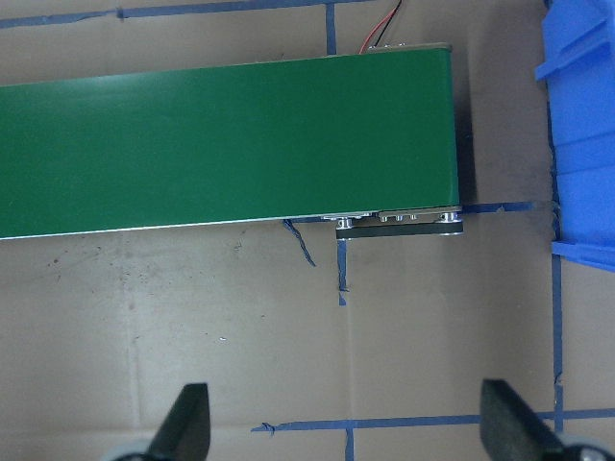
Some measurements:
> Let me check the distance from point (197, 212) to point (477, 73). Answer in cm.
33.4
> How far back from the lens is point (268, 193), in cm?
42.9
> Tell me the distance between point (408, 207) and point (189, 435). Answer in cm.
33.4
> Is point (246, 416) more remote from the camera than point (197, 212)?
Yes.
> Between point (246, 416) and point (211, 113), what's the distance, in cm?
33.9
